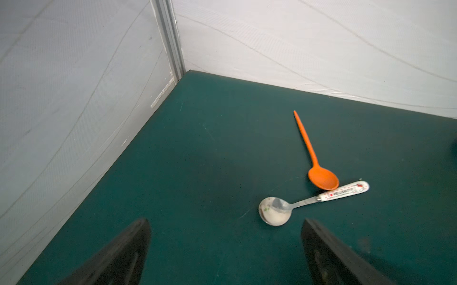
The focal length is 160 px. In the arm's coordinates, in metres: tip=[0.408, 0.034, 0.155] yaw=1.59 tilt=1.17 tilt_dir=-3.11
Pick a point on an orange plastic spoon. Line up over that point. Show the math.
Orange plastic spoon: pixel (322, 177)
Going straight down, the gripper lands at: (228, 256)
Error right in the picture ≈ 0.151 m
Error up in the picture ≈ 0.096 m
Picture right, in the arm's axes = (cos(yaw), sin(yaw)) = (cos(1.59), sin(1.59)) = (-0.019, 1.000)
Picture up, in the arm's axes = (-sin(yaw), cos(yaw)) = (-1.000, -0.019)
Move = error right * picture right + error up * picture up = 0.151 * (-0.019, 1.000) + 0.096 * (-1.000, -0.019) = (-0.099, 0.149) m
New position = tip + move = (0.408, 0.034) + (-0.099, 0.149) = (0.309, 0.183) m
Distance to move = sqrt((-0.099)^2 + 0.149^2) = 0.179 m
Already lined up (within 0.02 m)? 0.179 >= 0.02, so no
